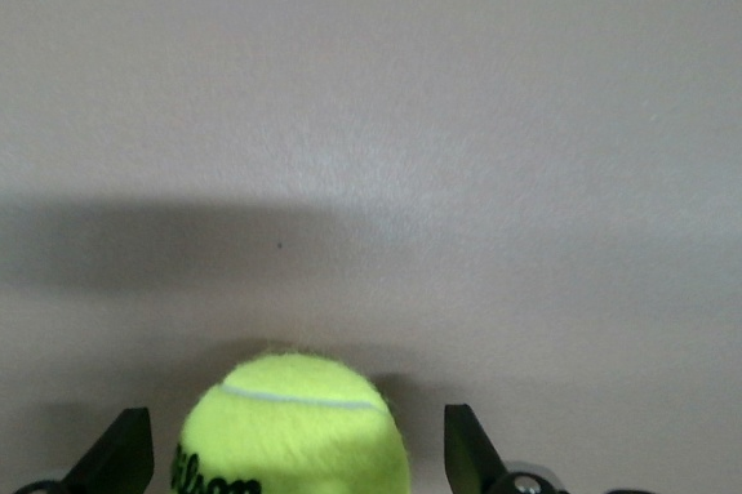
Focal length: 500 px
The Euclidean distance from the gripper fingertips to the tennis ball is 0.050 m.
